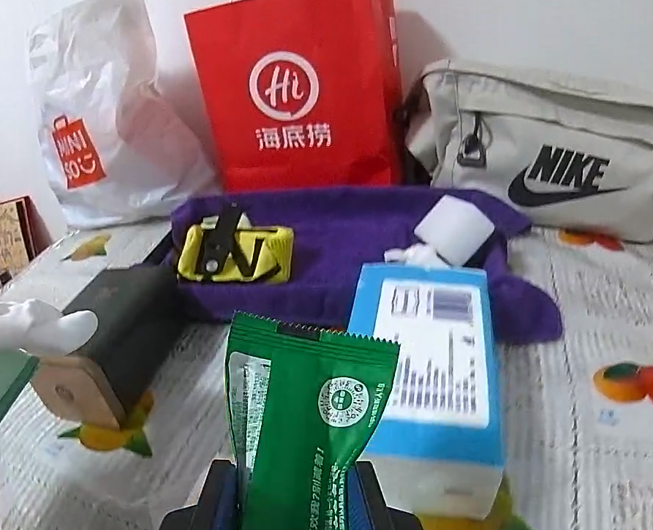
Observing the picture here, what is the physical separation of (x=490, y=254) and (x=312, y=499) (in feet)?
1.009

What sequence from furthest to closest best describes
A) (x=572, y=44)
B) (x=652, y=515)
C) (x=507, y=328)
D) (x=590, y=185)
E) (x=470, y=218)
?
(x=572, y=44), (x=590, y=185), (x=470, y=218), (x=507, y=328), (x=652, y=515)

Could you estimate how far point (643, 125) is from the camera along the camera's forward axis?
409 mm

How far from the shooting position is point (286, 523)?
10.3 centimetres

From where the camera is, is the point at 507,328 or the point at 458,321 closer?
the point at 458,321

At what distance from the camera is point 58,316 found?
0.210m

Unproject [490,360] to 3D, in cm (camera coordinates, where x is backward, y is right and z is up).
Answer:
(-22.8, 8.9, -4.8)

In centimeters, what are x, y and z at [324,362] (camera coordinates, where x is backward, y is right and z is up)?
(-13.8, -0.1, -3.0)

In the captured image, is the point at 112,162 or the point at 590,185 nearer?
the point at 590,185

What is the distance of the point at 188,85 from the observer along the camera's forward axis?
0.649 metres

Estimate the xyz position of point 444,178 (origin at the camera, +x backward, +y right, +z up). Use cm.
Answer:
(-51.0, 13.6, 10.4)

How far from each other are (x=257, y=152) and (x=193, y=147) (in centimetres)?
9.5

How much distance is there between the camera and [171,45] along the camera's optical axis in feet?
2.027

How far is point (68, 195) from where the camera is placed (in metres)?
0.576

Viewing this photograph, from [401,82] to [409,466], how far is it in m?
0.509

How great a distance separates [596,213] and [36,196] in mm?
1003

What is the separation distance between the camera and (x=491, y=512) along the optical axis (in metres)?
0.204

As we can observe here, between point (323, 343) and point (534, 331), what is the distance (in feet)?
0.786

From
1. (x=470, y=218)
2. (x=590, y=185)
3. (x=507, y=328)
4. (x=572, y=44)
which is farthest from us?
(x=572, y=44)

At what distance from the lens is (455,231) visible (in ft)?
1.198

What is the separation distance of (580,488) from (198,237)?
37.3cm

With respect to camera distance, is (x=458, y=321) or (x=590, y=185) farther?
(x=590, y=185)

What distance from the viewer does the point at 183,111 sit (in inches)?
26.30
